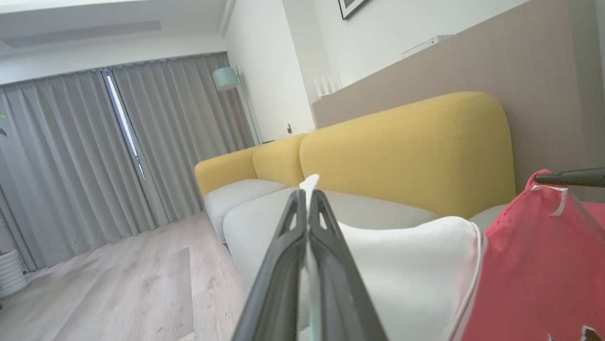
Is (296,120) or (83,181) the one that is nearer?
(296,120)

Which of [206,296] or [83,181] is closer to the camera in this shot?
[206,296]

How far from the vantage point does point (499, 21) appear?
75.5cm

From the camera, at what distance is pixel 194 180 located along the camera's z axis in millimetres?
3334

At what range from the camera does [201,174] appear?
2.580m

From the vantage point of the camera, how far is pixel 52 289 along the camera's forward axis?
6.276ft

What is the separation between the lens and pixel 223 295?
1227 mm

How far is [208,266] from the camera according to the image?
63.38 inches

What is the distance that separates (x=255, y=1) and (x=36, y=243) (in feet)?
11.284

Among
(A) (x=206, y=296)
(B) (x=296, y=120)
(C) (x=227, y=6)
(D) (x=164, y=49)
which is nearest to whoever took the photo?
(A) (x=206, y=296)

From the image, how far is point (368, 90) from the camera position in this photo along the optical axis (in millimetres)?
1362

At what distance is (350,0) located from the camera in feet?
5.227

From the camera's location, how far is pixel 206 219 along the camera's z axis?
9.254ft

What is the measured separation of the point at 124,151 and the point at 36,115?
36.71 inches

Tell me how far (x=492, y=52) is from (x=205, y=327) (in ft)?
4.900

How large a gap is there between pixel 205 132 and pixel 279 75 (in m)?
1.614

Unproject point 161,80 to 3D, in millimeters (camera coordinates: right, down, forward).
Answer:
(-1790, -1142, 3168)

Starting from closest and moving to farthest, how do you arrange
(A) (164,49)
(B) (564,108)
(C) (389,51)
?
(B) (564,108), (C) (389,51), (A) (164,49)

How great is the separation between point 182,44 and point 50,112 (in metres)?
1.681

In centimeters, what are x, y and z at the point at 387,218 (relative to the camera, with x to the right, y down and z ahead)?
(26.0, 14.7, 74.9)

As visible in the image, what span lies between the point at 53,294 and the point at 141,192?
1461 millimetres

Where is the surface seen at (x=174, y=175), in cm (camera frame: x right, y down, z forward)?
(-167.1, 6.4, 324.3)

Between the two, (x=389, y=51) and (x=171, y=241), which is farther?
(x=171, y=241)
